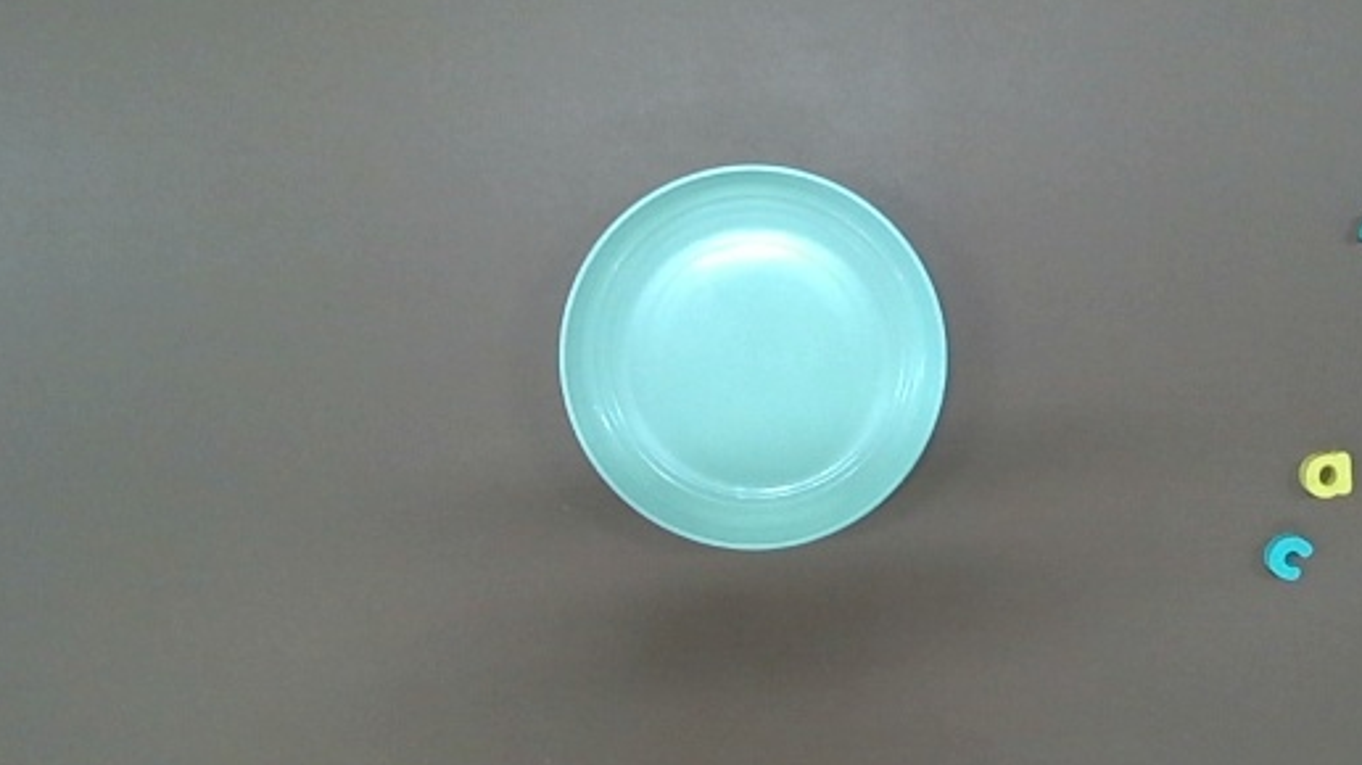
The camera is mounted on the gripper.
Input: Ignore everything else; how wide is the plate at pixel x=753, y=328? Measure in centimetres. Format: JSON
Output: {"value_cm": 19.7}
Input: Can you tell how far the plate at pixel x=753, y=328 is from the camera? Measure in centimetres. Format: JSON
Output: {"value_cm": 53.9}
